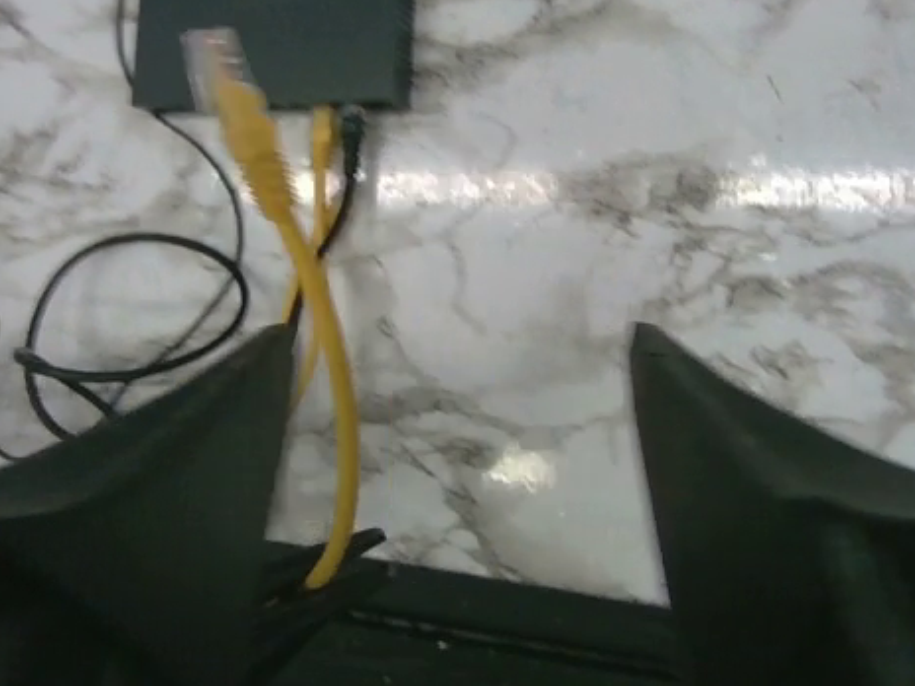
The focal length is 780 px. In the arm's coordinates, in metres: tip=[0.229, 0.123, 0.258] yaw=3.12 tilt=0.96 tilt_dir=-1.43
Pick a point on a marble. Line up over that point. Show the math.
Marble: at (770, 28)
Where the gripper would land: (592, 312)
Error right in the image ≈ 0.090 m
Error up in the image ≈ 0.137 m
Image right, in the arm's axes = (cos(yaw), sin(yaw)) = (cos(3.12), sin(3.12)) = (-1.000, 0.022)
Image up, in the arm's axes = (-sin(yaw), cos(yaw)) = (-0.022, -1.000)
Move = error right · image right + error up · image up = 0.090 · (-1.000, 0.022) + 0.137 · (-0.022, -1.000) = (-0.093, -0.135) m
Goal = tip + move = (0.229, 0.123) + (-0.093, -0.135) = (0.136, -0.012) m
Length of the move = √((-0.093)² + (-0.135)²) = 0.164 m
Lined up already (within 0.02 m)? 0.164 ≥ 0.02, so no
